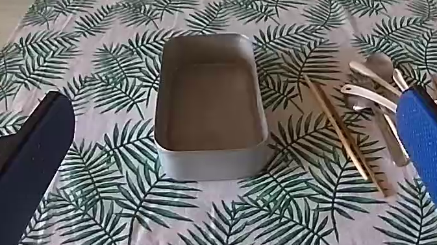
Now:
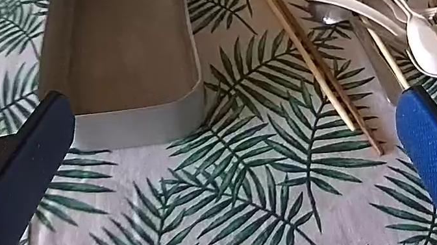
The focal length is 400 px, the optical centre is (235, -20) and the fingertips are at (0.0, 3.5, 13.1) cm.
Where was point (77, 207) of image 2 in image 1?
[170, 216]
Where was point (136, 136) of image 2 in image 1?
[216, 173]
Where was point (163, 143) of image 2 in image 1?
[235, 179]
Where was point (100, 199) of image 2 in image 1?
[188, 211]
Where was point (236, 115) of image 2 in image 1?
[287, 165]
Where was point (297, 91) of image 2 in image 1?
[330, 153]
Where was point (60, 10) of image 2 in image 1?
[164, 86]
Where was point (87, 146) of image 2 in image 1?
[179, 177]
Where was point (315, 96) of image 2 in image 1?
[342, 156]
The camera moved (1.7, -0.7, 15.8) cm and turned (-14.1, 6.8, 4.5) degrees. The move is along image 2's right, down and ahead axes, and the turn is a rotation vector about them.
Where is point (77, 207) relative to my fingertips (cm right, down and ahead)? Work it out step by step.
In image 1: (170, 216)
Lens distortion: large, but it has little effect on this depth
Without the rotation = (170, 216) rotated by (14.1, -6.8, -4.5) degrees = (143, 107)
Shift in y = 107 - 207 = -100 px
Pixels from centre = 107 - (-20) = 127 px
Depth = (focal length * move down - pixels from centre * move ahead) / shift = (400 * (-0.7) - 127 * 15.8) / (-100) = (-280 - 2006.6) / (-100) = -2286.6 / (-100) = 22.9 cm
Right of the camera ≈ -11.0 cm
Down from the camera ≈ 15.7 cm
From the fingertips = (right, down, depth) - fingertips = (-11.0, 15.7, 22.9) - (0.0, 3.5, 13.1) = (-11.0, 12.2, 9.8) cm
Would closing now pinch that exact spot? no
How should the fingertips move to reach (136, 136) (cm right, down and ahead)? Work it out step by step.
In image 1: (216, 173)
Lens distortion: too large to triangulate
Depth by eye ≈ 26.6 cm
Right of the camera ≈ -7.2 cm
Down from the camera ≈ 11.2 cm
From the fingertips = (right, down, depth) - fingertips = (-7.2, 11.2, 26.6) - (0.0, 3.5, 13.1) = (-7.2, 7.7, 13.5) cm
Would closing now pinch that exact spot? no
